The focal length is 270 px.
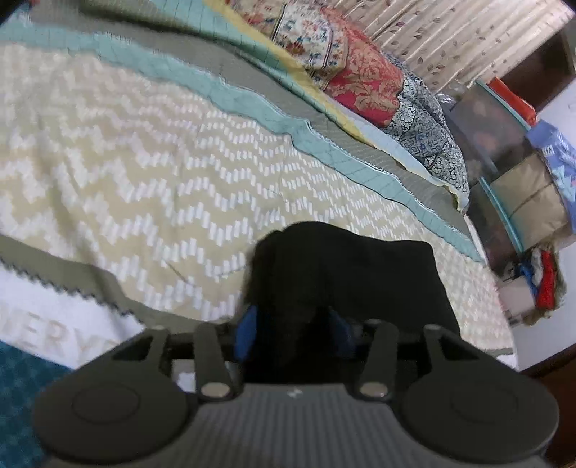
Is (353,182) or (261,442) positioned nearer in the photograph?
(261,442)

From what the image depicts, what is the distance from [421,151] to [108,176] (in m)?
0.839

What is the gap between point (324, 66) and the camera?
1.594 ft

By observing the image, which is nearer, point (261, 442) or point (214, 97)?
point (261, 442)

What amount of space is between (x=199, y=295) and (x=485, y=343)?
55.2 cm

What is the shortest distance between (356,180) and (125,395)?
0.426 meters

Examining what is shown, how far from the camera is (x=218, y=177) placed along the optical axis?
0.233m

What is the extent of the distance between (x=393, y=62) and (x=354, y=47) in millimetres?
341

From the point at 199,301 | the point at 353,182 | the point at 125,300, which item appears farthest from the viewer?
the point at 353,182

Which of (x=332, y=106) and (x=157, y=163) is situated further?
(x=332, y=106)

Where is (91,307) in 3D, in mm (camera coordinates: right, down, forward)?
(-110, 32, 113)

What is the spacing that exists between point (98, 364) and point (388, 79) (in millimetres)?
768

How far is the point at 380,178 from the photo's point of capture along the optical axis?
478 millimetres

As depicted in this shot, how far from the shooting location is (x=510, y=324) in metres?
0.784

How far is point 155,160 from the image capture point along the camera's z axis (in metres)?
0.188

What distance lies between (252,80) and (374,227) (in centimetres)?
31.6

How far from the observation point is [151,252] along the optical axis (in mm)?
156

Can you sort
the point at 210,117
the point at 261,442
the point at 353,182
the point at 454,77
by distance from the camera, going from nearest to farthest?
the point at 261,442, the point at 210,117, the point at 353,182, the point at 454,77

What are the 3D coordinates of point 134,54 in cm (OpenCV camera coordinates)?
(-22.3, -27.0, 25.1)

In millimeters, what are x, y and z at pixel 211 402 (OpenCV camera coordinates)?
(-20, 37, 55)

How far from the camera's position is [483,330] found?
44.8 cm

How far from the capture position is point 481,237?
883 mm

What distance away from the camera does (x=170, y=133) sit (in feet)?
0.710
